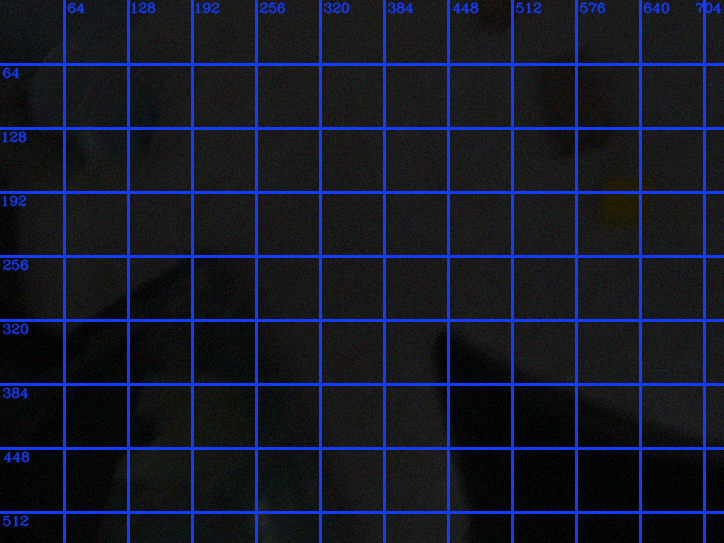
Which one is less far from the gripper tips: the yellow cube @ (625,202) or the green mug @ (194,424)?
the green mug
